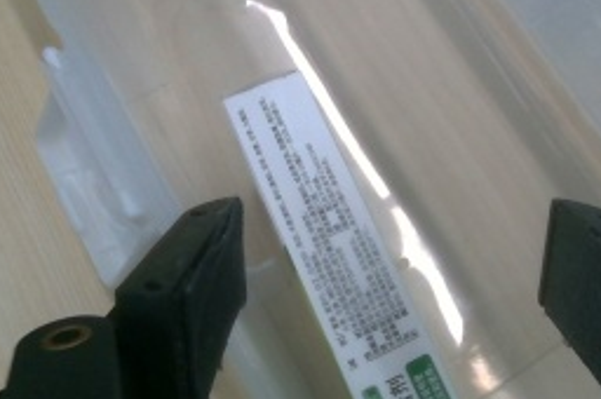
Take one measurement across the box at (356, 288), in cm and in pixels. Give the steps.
True size ≈ 2.6 cm
Edge pixels: (314, 309), (395, 271)
Size in the image = √((395 − 314)² + (309 − 271)²) = 89 px
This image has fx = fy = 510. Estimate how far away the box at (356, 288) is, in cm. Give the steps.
Depth = focal length × true size ÷ size in the image = 510 × 2.6 ÷ 89 = 14.9 cm
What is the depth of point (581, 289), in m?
0.09
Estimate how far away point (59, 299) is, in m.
0.23
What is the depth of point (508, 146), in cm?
26.7
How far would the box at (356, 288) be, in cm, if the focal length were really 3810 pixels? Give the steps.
Depth = focal length × true size ÷ size in the image = 3810 × 2.6 ÷ 89 = 111.3 cm
